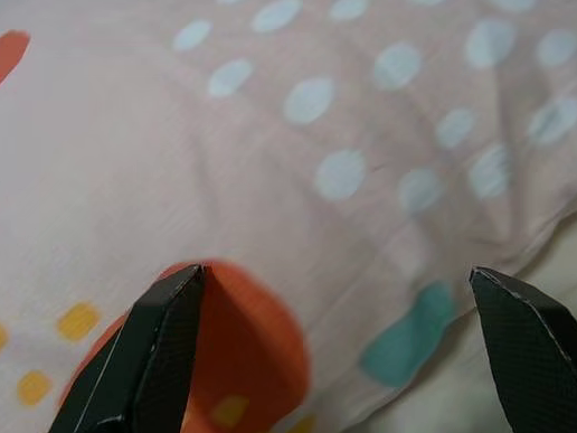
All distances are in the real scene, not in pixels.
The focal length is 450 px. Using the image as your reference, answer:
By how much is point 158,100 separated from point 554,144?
118mm

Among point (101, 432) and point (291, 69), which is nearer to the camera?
point (101, 432)

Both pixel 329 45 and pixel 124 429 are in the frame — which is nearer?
pixel 124 429

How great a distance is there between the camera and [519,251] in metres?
0.14

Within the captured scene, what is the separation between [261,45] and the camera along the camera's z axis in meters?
0.13

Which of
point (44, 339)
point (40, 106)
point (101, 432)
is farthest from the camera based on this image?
point (40, 106)

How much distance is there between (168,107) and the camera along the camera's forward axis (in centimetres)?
12.2

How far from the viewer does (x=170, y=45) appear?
5.23 inches

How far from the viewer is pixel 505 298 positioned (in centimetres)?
9.4

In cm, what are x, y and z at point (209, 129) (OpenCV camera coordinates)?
(-2.0, -2.2, 11.8)

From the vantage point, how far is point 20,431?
0.10m

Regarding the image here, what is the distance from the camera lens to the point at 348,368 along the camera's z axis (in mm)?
118

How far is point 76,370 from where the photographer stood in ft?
0.35

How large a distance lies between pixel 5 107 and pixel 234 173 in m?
0.08

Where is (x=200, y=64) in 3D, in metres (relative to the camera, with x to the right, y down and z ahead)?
(-0.024, -0.042, 0.127)

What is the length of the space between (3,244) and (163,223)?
0.142 ft

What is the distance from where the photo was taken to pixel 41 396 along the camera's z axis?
10.7 cm

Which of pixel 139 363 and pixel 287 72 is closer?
pixel 139 363

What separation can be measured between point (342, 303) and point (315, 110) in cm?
5.0

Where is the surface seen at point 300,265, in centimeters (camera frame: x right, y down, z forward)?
(0.3, 1.2, 11.1)

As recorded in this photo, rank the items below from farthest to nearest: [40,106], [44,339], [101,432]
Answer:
[40,106] > [44,339] > [101,432]

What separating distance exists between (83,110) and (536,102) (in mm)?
131

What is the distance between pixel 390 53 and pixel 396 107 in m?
0.02
